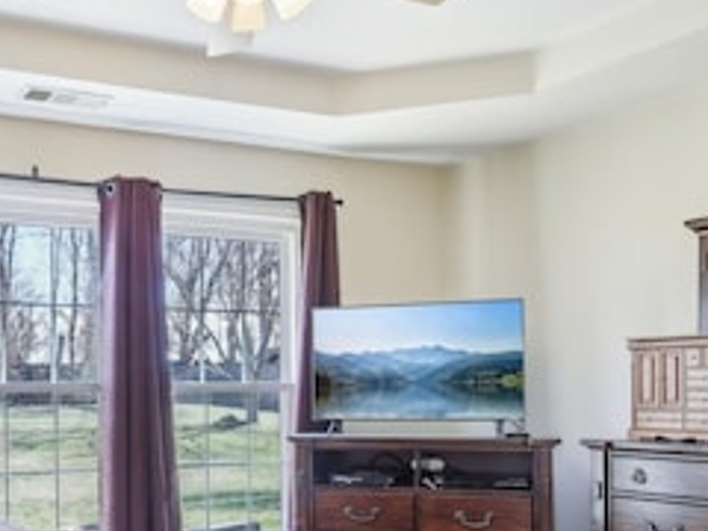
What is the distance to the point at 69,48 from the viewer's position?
3596 mm

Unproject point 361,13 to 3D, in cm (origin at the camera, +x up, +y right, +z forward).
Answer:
(93, -1, 367)

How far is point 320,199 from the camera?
4.78m

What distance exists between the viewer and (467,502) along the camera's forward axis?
410 cm

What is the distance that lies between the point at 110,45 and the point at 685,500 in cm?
282

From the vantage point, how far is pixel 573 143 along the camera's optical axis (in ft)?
16.1

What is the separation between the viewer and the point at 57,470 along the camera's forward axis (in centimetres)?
399

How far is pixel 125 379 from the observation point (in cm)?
396

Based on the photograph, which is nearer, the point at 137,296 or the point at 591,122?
the point at 137,296

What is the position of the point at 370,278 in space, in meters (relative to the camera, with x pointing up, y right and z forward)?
(-0.09, 0.05, 5.06)

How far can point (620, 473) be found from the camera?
390 centimetres

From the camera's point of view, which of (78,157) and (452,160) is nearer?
(78,157)

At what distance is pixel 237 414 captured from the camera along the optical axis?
15.1 feet

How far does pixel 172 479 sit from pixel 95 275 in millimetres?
1033

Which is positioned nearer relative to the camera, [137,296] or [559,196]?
[137,296]

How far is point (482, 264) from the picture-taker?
17.0 feet

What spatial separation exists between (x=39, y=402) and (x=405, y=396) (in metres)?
1.71

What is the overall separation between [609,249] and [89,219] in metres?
2.44

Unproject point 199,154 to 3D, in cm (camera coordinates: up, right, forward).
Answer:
(54, -78, 455)

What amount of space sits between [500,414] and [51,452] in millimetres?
2054

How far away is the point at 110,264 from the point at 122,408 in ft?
2.18
